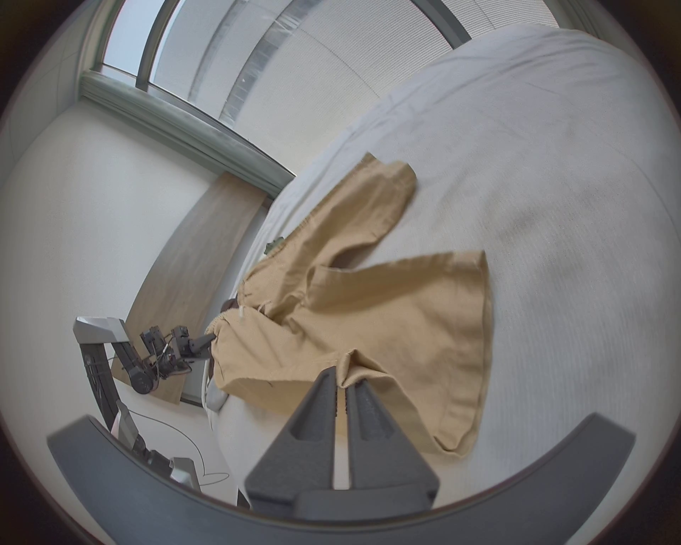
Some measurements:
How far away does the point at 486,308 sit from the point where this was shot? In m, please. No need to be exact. It's 0.10 m away.
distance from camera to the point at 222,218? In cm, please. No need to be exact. The depth is 107 cm.
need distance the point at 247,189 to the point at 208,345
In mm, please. That's roughly 1264 mm.
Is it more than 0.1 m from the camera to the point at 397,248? yes
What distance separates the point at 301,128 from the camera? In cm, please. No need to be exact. Roughly 99 cm.
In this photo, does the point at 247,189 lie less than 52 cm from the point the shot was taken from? no
